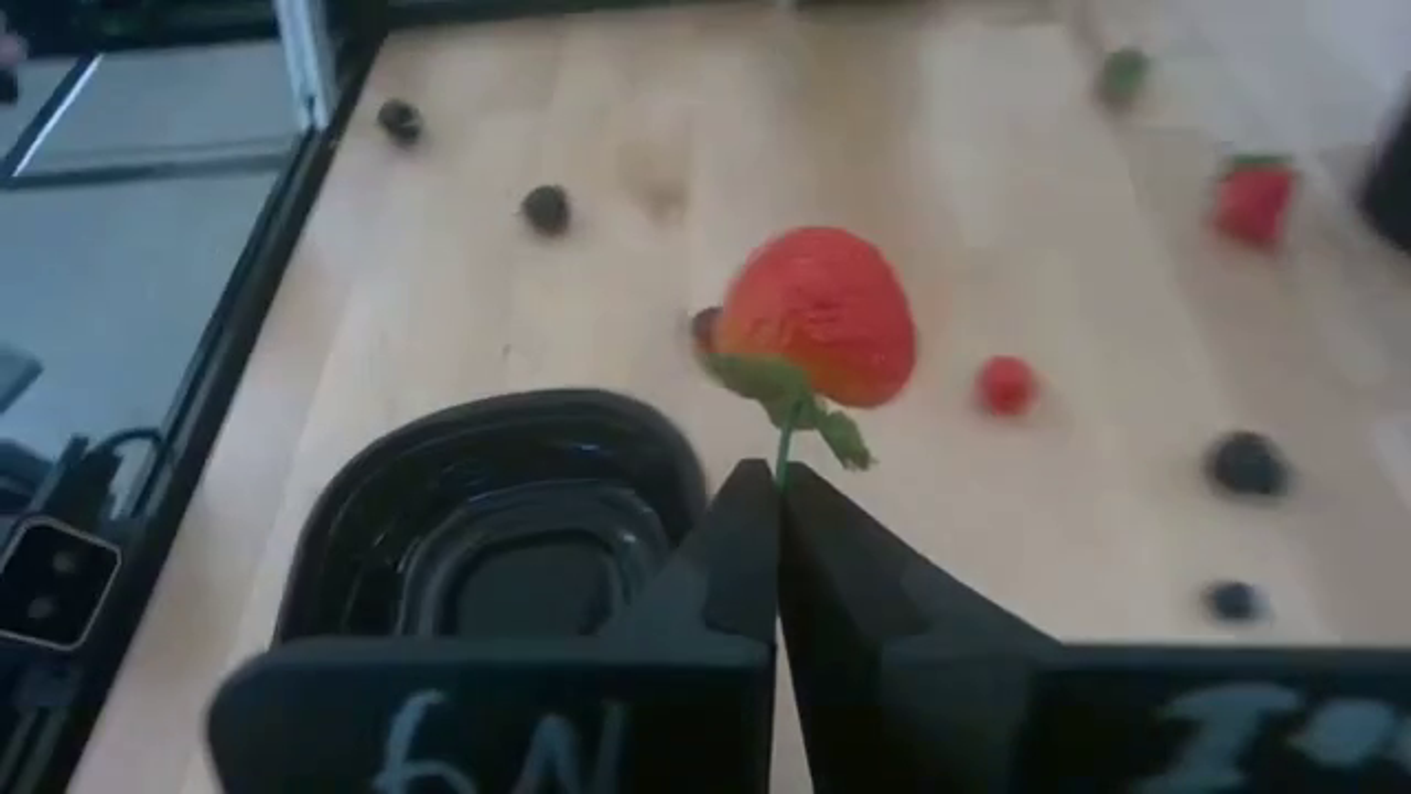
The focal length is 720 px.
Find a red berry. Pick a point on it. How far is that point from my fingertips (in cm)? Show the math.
Where the fingertips would meet: at (776, 519), depth ≈ 10.9 cm
Red berry: at (1006, 382), depth ≈ 29.9 cm
Forward = object depth − fingertip depth = 29.9 − 10.9 = 19.0 cm
Right of the fingertips ≈ 11.5 cm
Down from the fingertips ≈ -2.4 cm
Straight-line distance = √(forward² + right² + down²) = √(19.0² + 11.5² + (-2.4)²) = 22.3 cm
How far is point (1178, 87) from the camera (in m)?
0.41
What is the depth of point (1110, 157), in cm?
38.4
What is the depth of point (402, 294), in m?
0.38
